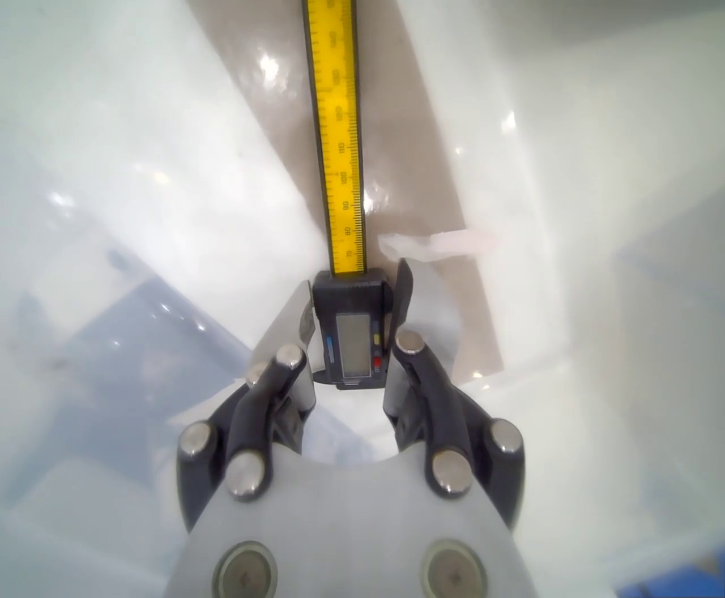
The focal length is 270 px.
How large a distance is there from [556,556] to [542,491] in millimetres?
302

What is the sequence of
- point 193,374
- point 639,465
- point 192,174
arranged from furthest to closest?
point 639,465, point 193,374, point 192,174

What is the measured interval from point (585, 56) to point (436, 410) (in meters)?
0.130

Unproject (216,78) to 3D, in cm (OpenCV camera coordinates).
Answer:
(-4.8, -7.2, 8.9)

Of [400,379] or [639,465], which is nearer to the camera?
[400,379]

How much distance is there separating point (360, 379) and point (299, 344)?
46 millimetres

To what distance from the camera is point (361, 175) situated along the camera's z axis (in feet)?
0.334

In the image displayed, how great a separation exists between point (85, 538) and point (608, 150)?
505 mm

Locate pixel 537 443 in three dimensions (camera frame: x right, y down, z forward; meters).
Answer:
(0.146, 0.124, 0.209)

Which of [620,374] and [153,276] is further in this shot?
[620,374]

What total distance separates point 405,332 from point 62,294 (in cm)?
17.3

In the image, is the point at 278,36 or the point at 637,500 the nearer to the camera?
the point at 278,36

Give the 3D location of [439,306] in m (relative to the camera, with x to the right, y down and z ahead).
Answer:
(0.028, 0.006, 0.094)

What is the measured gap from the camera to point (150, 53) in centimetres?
8.5

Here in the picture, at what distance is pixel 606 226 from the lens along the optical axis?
11.9 cm

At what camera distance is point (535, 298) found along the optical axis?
0.138m

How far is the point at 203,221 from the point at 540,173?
0.142 metres

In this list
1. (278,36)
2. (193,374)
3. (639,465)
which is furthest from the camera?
(639,465)

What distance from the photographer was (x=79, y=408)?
18.0cm

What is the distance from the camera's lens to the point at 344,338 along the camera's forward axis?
0.118 meters

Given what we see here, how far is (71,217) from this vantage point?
0.112 metres

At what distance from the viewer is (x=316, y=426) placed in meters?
0.173

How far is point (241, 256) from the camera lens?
0.404 ft
